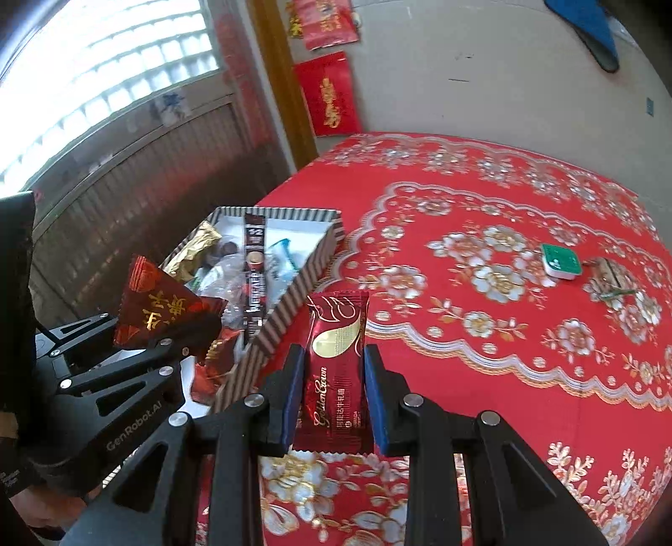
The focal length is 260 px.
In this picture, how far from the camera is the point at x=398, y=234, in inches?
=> 12.0 inches
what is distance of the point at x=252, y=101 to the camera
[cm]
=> 56.2 centimeters
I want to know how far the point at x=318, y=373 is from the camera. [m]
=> 0.108 meters
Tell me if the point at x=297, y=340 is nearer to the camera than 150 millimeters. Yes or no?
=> No
